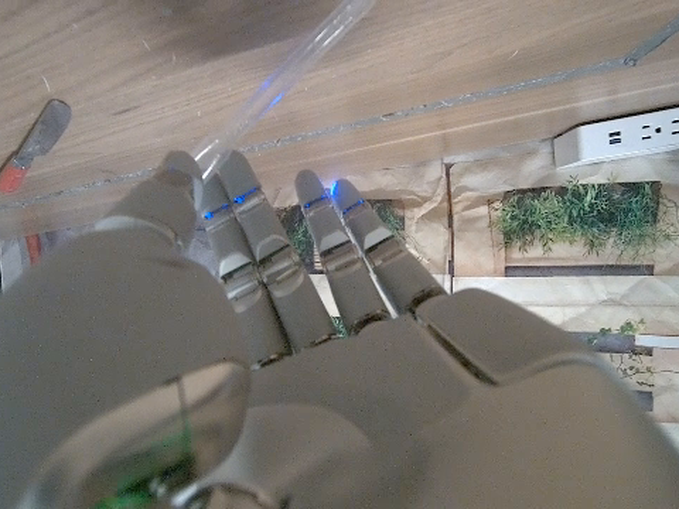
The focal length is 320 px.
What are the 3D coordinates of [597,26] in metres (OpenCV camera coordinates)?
(0.154, -0.126, 0.208)

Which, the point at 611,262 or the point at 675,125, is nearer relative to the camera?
the point at 675,125

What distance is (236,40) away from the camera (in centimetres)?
15.6

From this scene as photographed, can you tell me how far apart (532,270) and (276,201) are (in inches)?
17.53

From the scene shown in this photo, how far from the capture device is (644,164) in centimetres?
50.1

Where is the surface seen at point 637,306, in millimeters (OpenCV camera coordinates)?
(443, 72, 513)

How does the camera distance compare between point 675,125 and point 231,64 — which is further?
point 675,125

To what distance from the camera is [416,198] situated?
0.56 m

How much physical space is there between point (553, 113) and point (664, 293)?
326mm

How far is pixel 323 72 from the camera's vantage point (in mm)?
204

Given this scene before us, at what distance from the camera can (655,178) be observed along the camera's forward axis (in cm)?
50.0

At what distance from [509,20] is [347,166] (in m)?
0.32

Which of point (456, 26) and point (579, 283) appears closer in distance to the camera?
point (456, 26)

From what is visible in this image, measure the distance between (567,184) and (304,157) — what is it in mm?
404

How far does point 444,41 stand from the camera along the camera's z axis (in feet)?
0.63

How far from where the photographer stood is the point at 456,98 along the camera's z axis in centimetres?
28.7

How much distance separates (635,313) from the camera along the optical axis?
0.51 m
